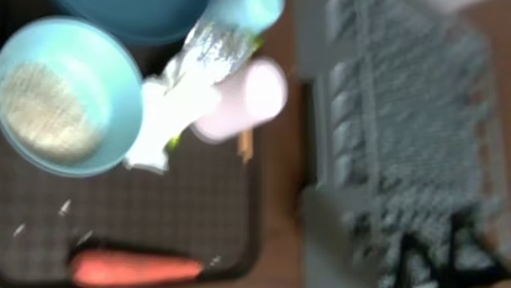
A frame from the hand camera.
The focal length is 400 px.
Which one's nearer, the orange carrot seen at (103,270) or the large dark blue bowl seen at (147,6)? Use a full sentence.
Between the orange carrot seen at (103,270) and the large dark blue bowl seen at (147,6), the one closer to the camera is the orange carrot.
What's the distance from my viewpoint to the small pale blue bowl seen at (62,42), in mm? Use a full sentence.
Relative to the camera, the small pale blue bowl seen at (62,42) sits at a depth of 319 millimeters.
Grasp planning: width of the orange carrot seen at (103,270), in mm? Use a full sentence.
Measured across, the orange carrot seen at (103,270) comes to 27 millimeters.
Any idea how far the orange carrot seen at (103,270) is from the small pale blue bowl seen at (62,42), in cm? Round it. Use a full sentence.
Between the orange carrot seen at (103,270) and the small pale blue bowl seen at (62,42), the distance is 19 centimeters.
